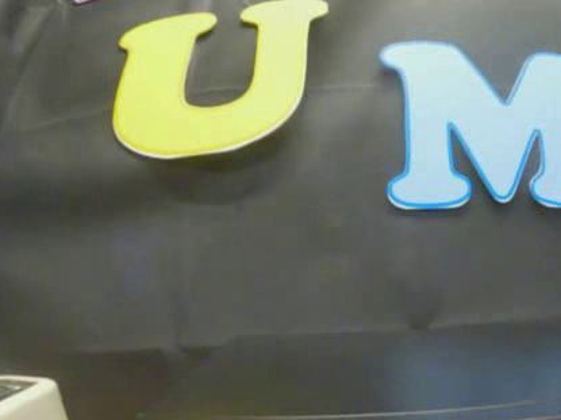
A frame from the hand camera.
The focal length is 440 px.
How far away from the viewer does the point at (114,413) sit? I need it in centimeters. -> 56.0
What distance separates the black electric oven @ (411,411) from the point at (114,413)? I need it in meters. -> 0.542
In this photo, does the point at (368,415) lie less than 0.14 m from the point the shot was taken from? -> No.
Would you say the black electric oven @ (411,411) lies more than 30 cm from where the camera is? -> No.
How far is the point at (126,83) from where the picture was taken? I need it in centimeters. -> 67.1
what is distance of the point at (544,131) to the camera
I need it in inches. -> 22.8
